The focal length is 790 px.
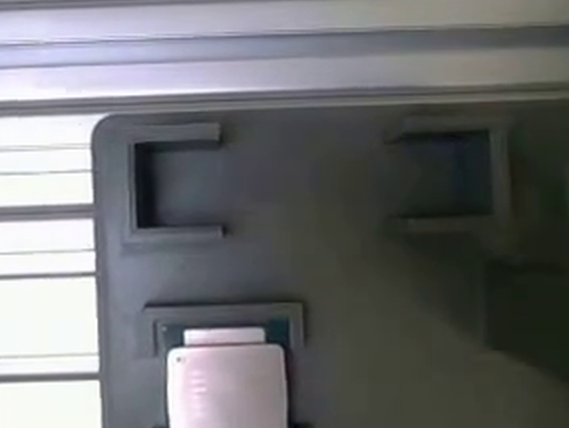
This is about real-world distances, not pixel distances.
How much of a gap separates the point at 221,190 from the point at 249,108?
0.109ft

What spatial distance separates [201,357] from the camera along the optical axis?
273 mm

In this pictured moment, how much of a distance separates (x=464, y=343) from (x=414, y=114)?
0.087m

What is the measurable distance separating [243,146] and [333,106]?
0.118 feet

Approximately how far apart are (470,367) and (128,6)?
185 mm

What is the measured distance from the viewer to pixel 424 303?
29.5 cm

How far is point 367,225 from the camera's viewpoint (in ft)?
0.961

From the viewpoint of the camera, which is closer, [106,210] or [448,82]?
[106,210]

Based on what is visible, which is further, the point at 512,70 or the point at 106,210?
the point at 512,70

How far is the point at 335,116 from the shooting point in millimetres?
292

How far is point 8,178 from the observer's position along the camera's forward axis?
287 mm

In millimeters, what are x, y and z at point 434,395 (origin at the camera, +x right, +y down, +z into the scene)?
(55, 67, 296)

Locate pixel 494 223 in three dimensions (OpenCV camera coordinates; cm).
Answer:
(6.7, 0.3, 26.0)

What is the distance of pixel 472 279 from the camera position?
0.297 m

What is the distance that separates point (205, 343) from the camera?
0.275m

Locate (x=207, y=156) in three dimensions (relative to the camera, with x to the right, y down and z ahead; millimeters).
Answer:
(-29, -21, 289)

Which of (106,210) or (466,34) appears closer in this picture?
(106,210)

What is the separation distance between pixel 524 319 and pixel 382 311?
0.053 metres

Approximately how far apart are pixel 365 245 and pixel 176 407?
0.296 feet

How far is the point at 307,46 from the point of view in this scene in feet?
0.982

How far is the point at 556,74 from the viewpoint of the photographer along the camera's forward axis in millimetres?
307
